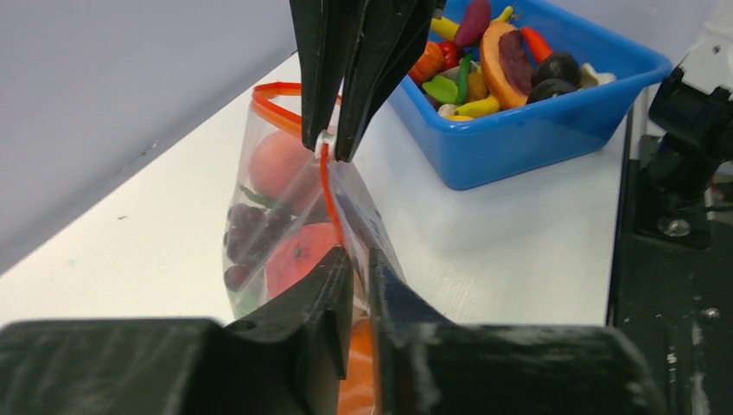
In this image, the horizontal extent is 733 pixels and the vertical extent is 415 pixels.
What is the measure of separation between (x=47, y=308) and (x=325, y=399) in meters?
0.53

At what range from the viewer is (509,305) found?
1.264ft

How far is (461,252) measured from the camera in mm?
439

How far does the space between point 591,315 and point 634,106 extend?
402mm

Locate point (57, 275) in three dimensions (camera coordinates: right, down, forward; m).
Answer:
(-0.414, 0.084, 0.489)

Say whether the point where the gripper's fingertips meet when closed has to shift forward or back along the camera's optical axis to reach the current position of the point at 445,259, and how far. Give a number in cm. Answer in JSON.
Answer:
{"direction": "forward", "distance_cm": 28.5}

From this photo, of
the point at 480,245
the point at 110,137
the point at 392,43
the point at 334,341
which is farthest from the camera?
the point at 110,137

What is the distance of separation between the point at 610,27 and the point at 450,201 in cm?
48.9

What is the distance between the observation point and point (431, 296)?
1.322 feet

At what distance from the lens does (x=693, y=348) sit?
1.092 ft

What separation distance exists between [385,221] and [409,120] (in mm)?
174

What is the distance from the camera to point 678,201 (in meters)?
0.44

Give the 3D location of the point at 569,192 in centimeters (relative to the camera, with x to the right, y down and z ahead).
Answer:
(25.7, -2.5, 48.5)

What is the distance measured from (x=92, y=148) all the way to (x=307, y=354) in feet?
2.31

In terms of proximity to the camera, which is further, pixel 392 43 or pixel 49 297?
pixel 49 297

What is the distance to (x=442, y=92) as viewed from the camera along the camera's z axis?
0.60 m

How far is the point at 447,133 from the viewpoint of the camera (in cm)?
41.0

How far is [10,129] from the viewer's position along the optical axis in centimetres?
50.7

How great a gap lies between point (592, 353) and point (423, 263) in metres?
0.41

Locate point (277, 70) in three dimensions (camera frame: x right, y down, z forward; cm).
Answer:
(-21.3, -31.9, 84.3)

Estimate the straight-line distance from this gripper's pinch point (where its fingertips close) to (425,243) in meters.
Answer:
0.31

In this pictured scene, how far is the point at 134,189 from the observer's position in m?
0.60

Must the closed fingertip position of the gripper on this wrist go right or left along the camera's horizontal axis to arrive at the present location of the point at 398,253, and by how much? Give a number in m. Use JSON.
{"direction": "right", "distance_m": 0.036}

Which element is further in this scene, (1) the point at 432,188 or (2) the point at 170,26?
(2) the point at 170,26

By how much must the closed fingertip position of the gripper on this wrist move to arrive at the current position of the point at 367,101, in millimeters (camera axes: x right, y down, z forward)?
(3, -67, 22)

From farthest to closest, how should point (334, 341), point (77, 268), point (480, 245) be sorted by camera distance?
point (77, 268) → point (480, 245) → point (334, 341)
